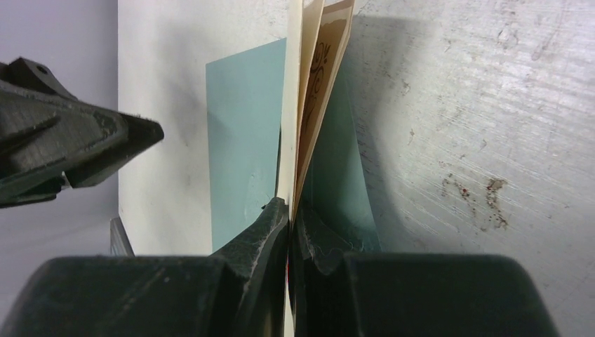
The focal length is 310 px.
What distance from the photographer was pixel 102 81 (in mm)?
489

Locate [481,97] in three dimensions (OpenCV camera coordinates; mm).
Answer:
(54, -21, 88)

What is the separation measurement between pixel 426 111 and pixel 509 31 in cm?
3.0

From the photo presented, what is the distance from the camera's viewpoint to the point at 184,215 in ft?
0.96

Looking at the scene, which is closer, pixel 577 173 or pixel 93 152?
pixel 577 173

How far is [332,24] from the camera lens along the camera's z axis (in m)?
0.11

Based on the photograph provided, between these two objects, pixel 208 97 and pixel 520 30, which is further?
pixel 208 97

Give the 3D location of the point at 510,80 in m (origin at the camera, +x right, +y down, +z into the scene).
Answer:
(0.058, -0.024, 0.082)

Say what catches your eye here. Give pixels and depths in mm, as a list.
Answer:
- tan sheets (313, 84): 116 mm

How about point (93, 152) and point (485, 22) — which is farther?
point (93, 152)

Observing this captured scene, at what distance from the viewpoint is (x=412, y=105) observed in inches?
4.10

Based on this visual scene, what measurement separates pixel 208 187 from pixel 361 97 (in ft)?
0.52

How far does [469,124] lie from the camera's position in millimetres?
91

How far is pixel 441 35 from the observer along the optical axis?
0.10 m

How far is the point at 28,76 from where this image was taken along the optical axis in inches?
8.23

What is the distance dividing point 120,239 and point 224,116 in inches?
19.29

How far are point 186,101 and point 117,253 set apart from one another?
0.48 m

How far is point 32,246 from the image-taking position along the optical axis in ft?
1.80
